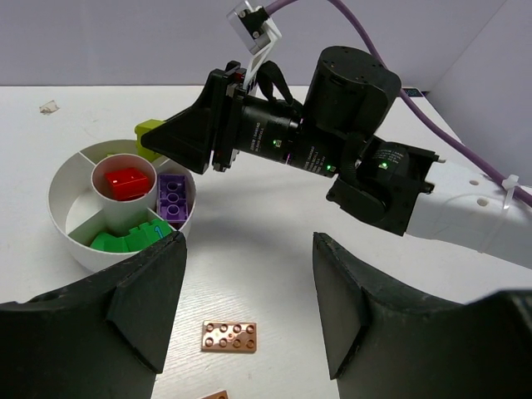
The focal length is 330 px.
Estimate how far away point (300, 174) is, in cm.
56.1
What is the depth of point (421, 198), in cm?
27.1
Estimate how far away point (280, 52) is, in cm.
61.7
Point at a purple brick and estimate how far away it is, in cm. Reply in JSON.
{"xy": [172, 196], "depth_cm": 37.6}
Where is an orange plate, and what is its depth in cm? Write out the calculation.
Position in the image: (229, 337)
Endpoints: (202, 336), (256, 337)
Apparent span = sqrt((256 - 202)^2 + (337 - 336)^2) = 54 px
True span: about 6.3 cm
Distance from the camera = focal length * true span / apparent span = 330 * 6.3 / 54 = 38.5 cm
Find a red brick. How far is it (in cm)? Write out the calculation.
Position in the image: (126, 183)
Endpoints: (110, 189), (149, 178)
Apparent span = sqrt((149 - 110)^2 + (189 - 178)^2) = 41 px
True span: about 3.9 cm
Distance from the camera = focal length * true span / apparent span = 330 * 3.9 / 41 = 31.4 cm
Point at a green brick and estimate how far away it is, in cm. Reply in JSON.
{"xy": [129, 238], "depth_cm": 32.2}
